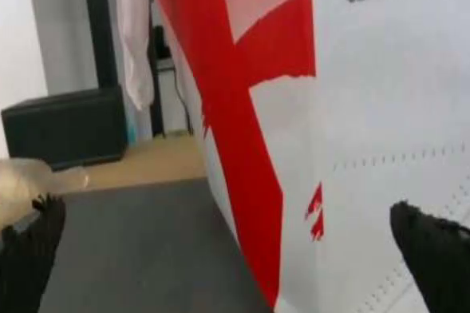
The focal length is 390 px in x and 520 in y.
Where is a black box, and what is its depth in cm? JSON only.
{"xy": [69, 129], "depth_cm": 69.1}
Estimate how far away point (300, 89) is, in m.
0.192
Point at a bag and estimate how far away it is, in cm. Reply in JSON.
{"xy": [369, 65], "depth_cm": 18.5}
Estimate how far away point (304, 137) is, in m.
0.196
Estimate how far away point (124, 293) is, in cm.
34.3
